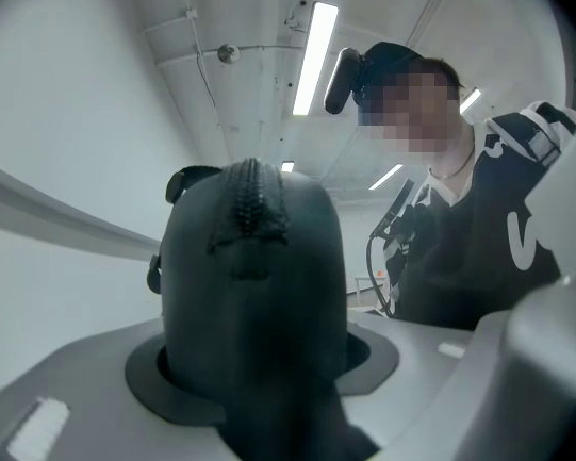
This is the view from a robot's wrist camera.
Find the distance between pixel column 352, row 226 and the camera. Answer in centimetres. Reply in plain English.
The camera is separated from pixel column 352, row 226 by 509 cm.
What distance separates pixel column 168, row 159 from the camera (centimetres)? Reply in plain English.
Pixel column 168, row 159 lies at roughly 132 cm from the camera.
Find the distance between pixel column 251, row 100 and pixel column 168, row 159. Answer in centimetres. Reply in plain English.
Measured in 3D, the distance from pixel column 251, row 100 to pixel column 168, row 159 is 134 cm.
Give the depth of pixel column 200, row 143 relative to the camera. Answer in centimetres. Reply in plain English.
Measured from the camera, pixel column 200, row 143 is 216 cm away.
